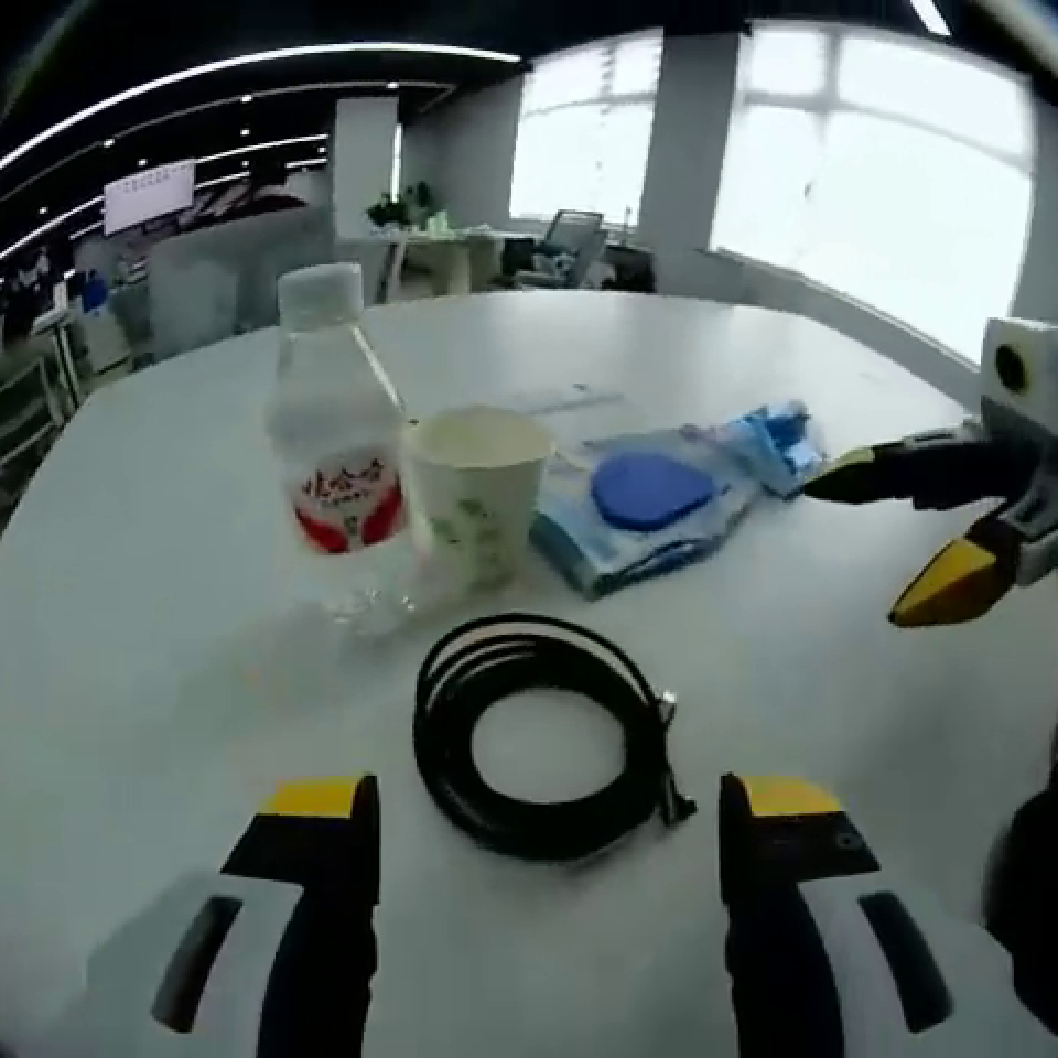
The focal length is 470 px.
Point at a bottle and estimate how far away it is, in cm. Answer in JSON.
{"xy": [336, 417], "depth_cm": 15.5}
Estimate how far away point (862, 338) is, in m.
1.661
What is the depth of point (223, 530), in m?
0.285
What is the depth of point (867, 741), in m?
0.210
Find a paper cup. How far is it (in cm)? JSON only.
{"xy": [463, 497], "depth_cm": 23.0}
